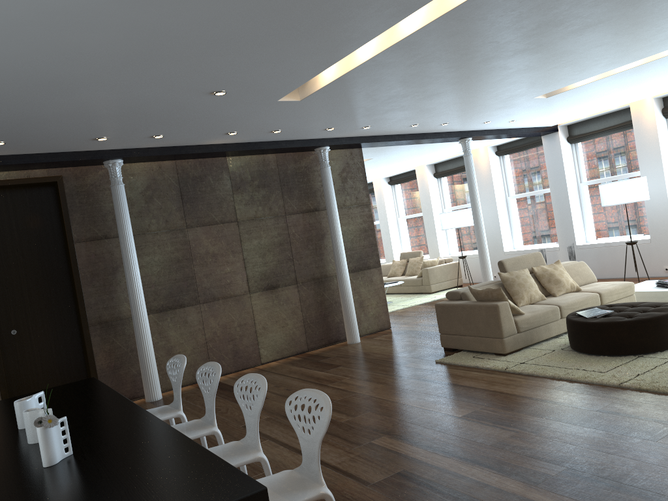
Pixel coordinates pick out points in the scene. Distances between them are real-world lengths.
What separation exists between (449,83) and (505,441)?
384 centimetres

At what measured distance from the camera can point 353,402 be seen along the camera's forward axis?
5448 mm

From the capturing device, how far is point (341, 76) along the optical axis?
525cm

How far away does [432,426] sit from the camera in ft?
14.6

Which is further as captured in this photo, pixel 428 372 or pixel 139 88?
pixel 428 372

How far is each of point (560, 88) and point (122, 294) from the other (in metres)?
6.11

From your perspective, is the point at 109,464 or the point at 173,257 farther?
the point at 173,257

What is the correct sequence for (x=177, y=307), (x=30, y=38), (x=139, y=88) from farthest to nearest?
(x=177, y=307)
(x=139, y=88)
(x=30, y=38)

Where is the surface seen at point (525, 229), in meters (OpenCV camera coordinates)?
(4.14, -0.46, 12.52)

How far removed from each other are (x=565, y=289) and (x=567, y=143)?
4995mm

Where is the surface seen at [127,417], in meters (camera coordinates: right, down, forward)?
(-1.19, 0.96, 3.34)

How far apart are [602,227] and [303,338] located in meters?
6.40

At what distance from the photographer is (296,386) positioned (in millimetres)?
6444

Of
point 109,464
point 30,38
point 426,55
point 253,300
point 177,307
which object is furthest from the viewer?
point 253,300

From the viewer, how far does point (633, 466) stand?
328 cm

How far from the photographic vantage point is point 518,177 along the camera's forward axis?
12519 mm

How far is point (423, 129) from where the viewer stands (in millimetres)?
8915

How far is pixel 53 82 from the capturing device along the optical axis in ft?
13.7

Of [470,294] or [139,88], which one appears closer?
[139,88]

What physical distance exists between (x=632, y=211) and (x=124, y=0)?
9.87 m

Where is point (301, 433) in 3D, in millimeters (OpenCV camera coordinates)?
(-162, 899, 2841)

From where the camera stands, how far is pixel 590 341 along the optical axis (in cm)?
563

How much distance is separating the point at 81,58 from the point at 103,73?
0.35 metres
